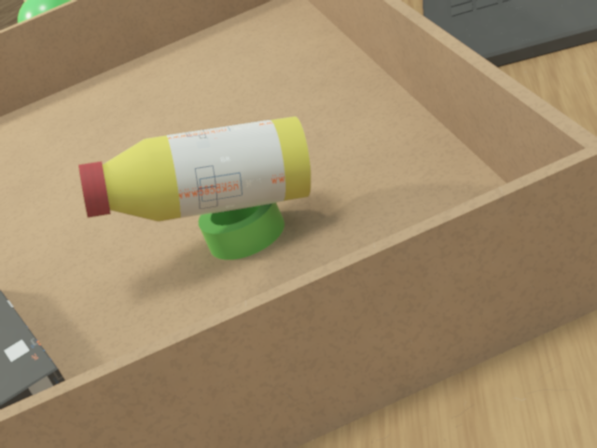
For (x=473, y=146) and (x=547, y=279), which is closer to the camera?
(x=547, y=279)

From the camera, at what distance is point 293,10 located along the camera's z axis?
35.68 inches

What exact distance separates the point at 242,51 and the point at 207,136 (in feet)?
1.084

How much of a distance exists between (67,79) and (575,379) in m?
0.654

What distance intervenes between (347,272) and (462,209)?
5.4 centimetres

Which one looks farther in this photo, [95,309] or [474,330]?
[95,309]

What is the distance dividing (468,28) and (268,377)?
391 millimetres

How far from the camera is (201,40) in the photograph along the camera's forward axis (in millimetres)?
923

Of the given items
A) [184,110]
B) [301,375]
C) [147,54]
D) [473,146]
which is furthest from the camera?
[147,54]

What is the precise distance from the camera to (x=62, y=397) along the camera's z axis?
39.1 cm

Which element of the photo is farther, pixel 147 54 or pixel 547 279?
pixel 147 54

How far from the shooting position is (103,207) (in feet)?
1.773

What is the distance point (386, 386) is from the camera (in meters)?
0.429

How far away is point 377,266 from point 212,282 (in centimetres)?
18.1

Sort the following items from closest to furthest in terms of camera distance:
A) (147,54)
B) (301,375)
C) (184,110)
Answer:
(301,375), (184,110), (147,54)

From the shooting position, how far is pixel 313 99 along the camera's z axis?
2.381 feet

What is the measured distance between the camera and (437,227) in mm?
400

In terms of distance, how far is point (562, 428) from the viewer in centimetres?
38.9

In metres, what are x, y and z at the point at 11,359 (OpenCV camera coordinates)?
(-0.141, 0.067, 0.488)

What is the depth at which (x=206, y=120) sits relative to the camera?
76.0 centimetres

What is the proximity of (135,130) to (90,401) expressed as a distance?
427 mm

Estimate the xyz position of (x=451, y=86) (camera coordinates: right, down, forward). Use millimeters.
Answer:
(88, -79, 569)

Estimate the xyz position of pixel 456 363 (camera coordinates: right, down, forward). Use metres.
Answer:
(0.069, 0.061, 0.433)
